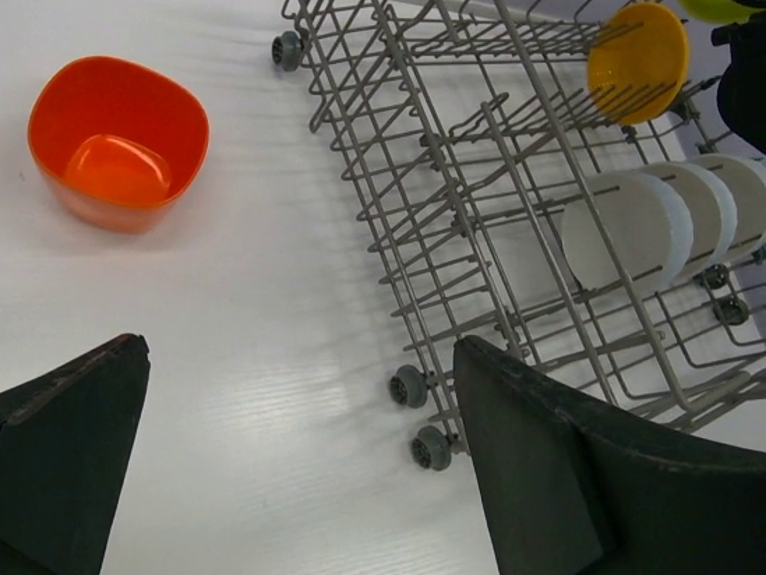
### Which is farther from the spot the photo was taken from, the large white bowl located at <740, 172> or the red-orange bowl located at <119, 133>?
the large white bowl

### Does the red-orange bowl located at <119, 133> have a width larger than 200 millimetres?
no

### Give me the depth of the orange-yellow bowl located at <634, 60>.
~598 millimetres

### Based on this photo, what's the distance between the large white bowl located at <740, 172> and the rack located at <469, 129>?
~270 millimetres

